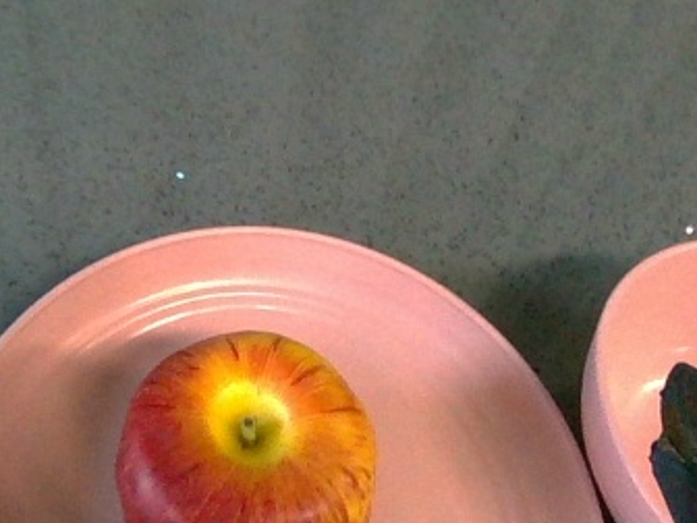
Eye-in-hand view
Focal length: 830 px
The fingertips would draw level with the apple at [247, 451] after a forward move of 7 centimeters.
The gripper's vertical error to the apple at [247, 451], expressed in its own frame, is 9 centimeters down.
